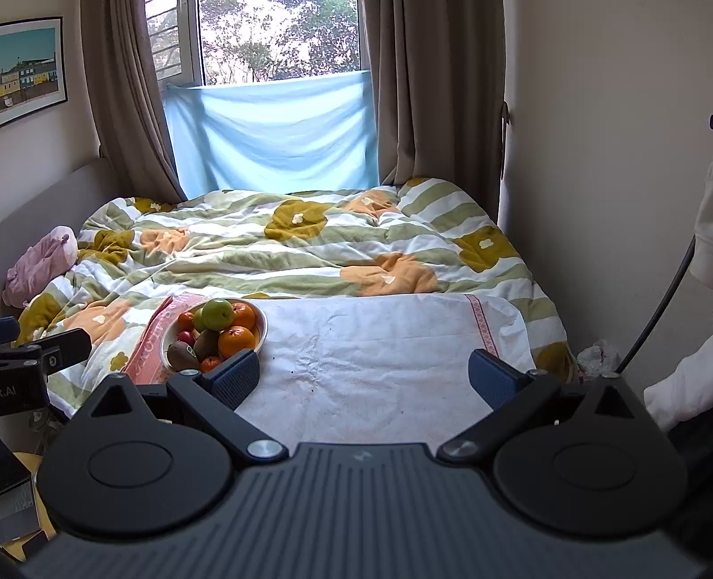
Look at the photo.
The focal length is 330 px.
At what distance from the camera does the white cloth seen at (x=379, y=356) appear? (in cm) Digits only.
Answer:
51.6
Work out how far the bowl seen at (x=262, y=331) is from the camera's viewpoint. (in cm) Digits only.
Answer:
53.4
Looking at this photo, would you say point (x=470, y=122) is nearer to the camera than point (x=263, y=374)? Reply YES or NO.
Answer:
NO
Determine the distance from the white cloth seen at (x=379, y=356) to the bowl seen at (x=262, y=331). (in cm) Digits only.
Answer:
19.8
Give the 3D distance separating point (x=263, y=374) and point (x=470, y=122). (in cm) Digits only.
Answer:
141.7
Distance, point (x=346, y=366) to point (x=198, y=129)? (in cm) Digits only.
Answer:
166.4
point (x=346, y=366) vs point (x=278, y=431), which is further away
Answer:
point (x=346, y=366)
